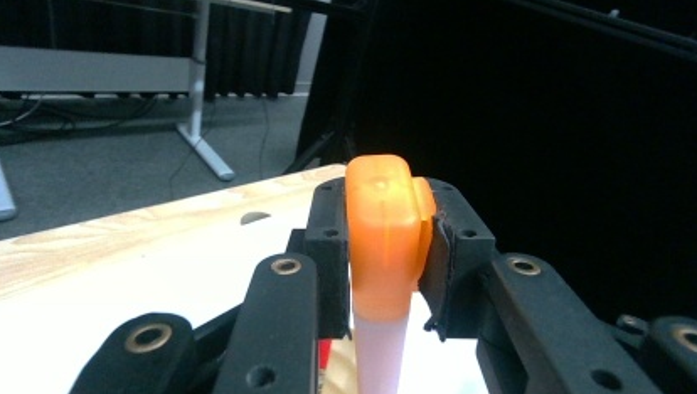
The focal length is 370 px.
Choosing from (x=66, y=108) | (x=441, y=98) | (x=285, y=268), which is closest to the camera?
(x=285, y=268)

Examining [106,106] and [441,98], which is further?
[106,106]

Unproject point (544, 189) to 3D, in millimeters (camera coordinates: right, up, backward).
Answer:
(559, 22, -1037)

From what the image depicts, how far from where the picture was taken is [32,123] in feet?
5.053

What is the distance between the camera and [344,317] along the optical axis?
0.083m

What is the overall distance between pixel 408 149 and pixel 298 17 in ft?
4.850

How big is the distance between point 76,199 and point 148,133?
1.851ft

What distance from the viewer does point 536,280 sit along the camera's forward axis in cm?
6.7

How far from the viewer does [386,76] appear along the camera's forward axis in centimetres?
137.1

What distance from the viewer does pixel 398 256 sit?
8.8 centimetres

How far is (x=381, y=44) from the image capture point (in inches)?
53.08

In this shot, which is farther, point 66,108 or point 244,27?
point 244,27

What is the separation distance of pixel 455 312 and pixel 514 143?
1.116 meters

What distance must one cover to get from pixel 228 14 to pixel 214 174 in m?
0.992

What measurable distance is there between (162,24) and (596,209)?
183.6cm

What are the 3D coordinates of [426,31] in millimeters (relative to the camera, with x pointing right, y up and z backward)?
(263, 556, -1221)

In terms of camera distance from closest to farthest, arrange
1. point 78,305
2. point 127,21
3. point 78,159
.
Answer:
point 78,305
point 78,159
point 127,21

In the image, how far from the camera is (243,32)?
212.4 centimetres

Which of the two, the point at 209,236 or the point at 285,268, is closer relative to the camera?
the point at 285,268

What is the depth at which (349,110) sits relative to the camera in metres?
1.466

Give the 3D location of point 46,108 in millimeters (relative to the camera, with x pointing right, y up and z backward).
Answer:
(-1375, 403, -1651)

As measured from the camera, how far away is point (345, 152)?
1583 mm

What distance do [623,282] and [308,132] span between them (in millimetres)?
1199
